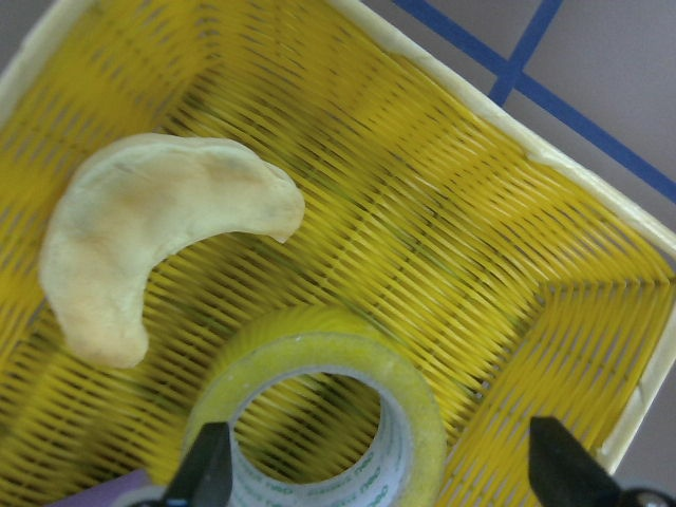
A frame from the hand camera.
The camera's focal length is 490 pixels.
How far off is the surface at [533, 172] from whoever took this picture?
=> 212mm
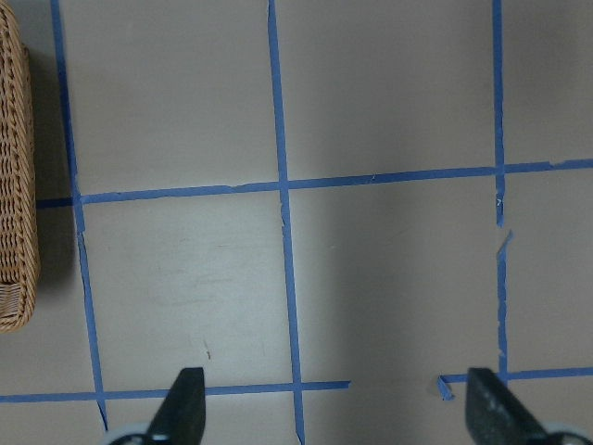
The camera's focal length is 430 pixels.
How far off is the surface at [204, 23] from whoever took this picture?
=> 467mm
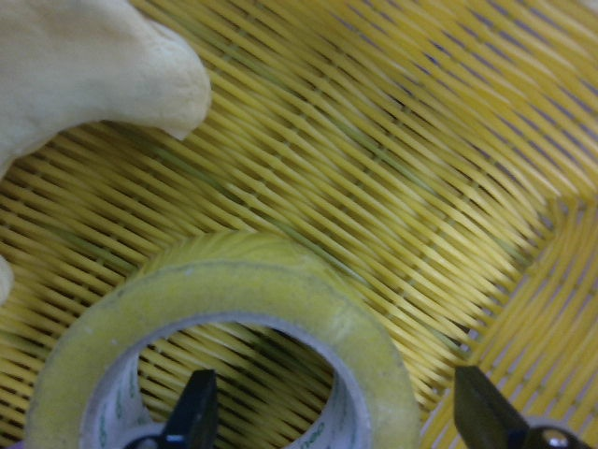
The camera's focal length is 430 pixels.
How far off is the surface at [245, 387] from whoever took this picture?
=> 179mm
